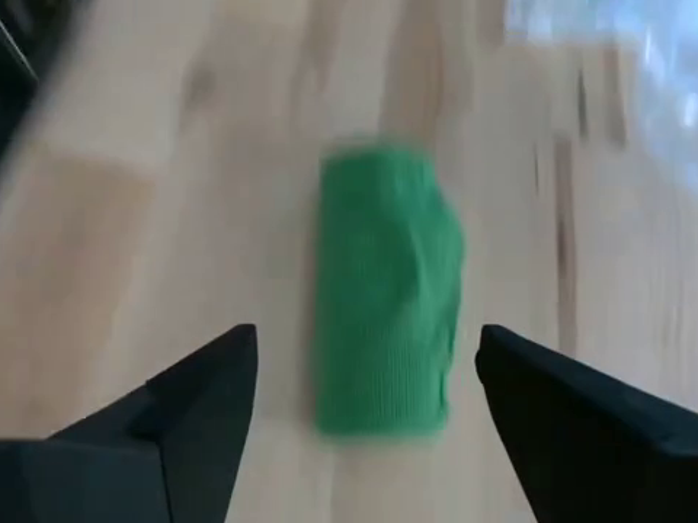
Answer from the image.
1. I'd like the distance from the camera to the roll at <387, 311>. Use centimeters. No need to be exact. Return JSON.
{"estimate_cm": 14}
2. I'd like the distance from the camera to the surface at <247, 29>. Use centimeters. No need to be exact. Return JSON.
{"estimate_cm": 22}
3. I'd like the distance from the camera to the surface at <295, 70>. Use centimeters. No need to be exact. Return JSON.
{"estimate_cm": 22}
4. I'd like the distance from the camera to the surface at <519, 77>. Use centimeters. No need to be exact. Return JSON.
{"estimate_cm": 25}
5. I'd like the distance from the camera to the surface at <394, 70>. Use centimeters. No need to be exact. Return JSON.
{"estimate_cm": 23}
